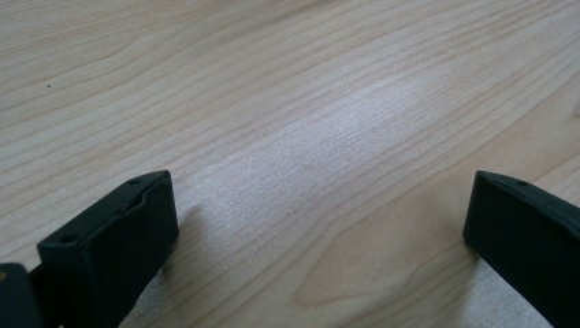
Prompt: The spot at column 205, row 306 closer than 40 mm to the lens?
Response: No.

Prompt: From where this photo was taken, how far away is the spot at column 372, row 56? No need to be exact.
Response: 131 mm.

Prompt: Distance of the spot at column 516, row 242 from the lens? No need to be exact.
Response: 70 mm.

Prompt: distance from camera to the spot at column 81, row 217? No need to be exact.
Response: 61 mm.

Prompt: what is distance of the spot at column 438, row 196 to the camera
No need to be exact.
Response: 102 mm.

Prompt: Measure the straight-line distance from the spot at column 372, row 56 to the spot at column 438, row 196. No need to be exact.
Response: 67 mm.

Prompt: What's the range from the camera to the spot at column 326, row 15? No need to be exact.
Response: 143 mm.

